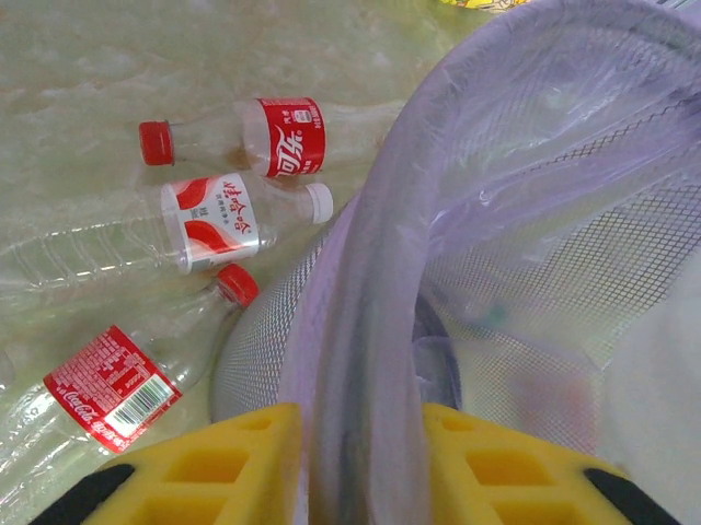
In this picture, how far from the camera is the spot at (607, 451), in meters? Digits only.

0.247

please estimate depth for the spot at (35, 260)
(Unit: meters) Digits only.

0.280

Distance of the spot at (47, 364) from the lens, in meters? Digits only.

0.273

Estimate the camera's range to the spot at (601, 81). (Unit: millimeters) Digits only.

154

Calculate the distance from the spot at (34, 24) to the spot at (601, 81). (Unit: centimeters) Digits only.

37.7

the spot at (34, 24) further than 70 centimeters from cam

No

